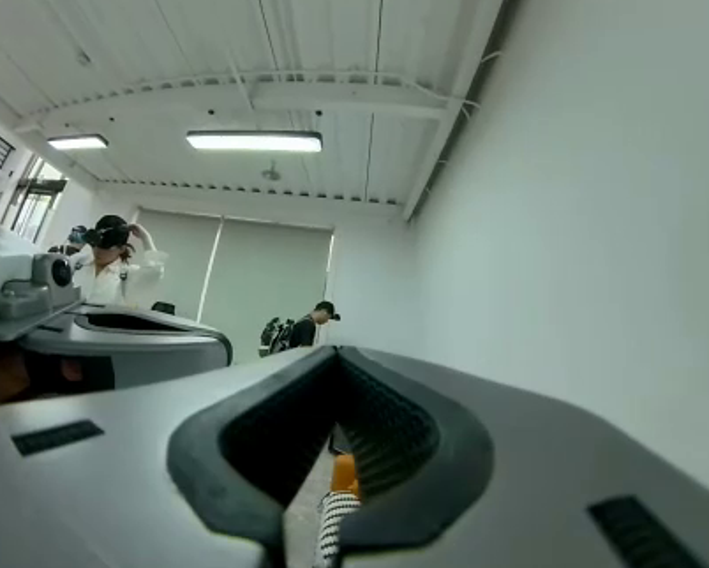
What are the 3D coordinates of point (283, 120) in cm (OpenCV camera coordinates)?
(-61.2, -136.6, 193.1)

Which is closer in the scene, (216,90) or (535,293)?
(535,293)

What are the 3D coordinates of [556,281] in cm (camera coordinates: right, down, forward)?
(71.7, 2.0, 84.0)

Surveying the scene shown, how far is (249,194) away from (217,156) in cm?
86.4

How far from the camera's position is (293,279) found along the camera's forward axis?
337.5 cm

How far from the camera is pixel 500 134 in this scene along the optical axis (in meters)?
1.148

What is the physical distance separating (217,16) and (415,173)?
7.277 feet

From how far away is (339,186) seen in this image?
2.983 meters

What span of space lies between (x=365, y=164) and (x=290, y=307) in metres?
1.953

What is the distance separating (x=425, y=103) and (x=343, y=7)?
0.797m

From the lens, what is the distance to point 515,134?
100.6 centimetres

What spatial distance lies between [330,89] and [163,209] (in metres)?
3.382

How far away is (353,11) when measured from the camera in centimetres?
98.5

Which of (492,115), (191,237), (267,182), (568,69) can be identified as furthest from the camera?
(191,237)

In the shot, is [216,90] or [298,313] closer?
[216,90]

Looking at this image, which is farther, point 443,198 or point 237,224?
point 237,224

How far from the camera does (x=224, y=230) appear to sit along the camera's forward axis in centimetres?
348.3

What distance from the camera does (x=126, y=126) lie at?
197.4cm

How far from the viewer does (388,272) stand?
126.73 inches

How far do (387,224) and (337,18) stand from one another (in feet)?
7.996

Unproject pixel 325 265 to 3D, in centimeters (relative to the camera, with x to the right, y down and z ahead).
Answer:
(-37.0, -23.0, 339.1)

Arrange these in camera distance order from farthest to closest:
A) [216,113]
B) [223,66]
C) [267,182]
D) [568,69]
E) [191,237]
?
[191,237]
[267,182]
[216,113]
[223,66]
[568,69]

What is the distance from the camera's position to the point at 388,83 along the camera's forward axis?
1478 mm
